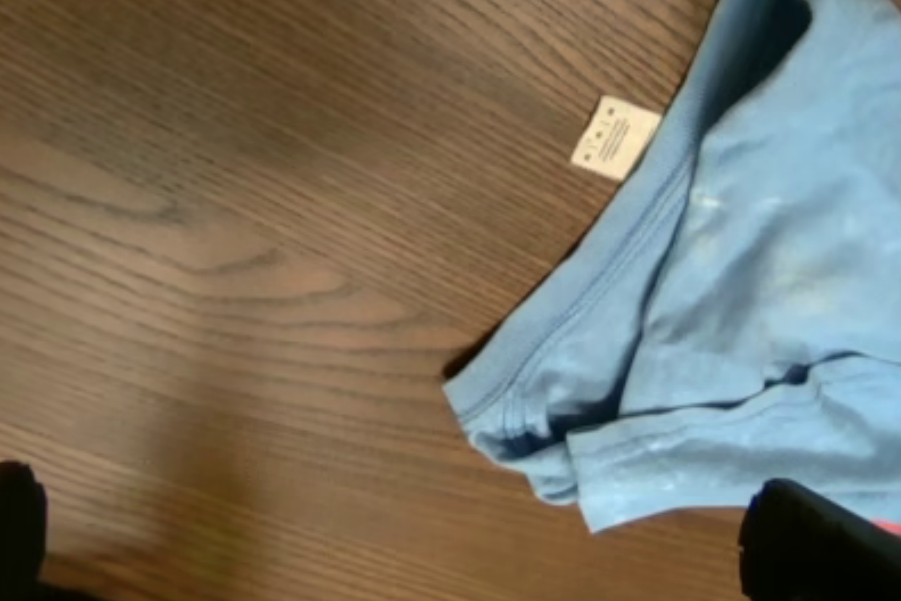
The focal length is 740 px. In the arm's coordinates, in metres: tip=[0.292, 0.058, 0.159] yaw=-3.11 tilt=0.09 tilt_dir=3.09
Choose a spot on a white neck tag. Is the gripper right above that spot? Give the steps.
White neck tag: pixel (617, 137)
Going straight down, the gripper lands at: (351, 116)
Offset right in the picture ≈ 0.093 m
Offset up in the picture ≈ -0.009 m
Picture right, in the arm's axes = (cos(yaw), sin(yaw)) = (cos(-3.11), sin(-3.11)) = (-1.000, -0.032)
Picture up, in the arm's axes = (-sin(yaw), cos(yaw)) = (0.032, -1.000)
Move = offset right × picture right + offset up × picture up = 0.093 × (-1.000, -0.032) + (-0.009) × (0.032, -1.000) = (-0.093, 0.006) m
Target = tip + move = (0.292, 0.058) + (-0.093, 0.006) = (0.199, 0.064) m
Distance to move = √((-0.093)² + 0.006²) = 0.093 m
Lined up (within 0.02 m)? 0.093 ≥ 0.02, so no
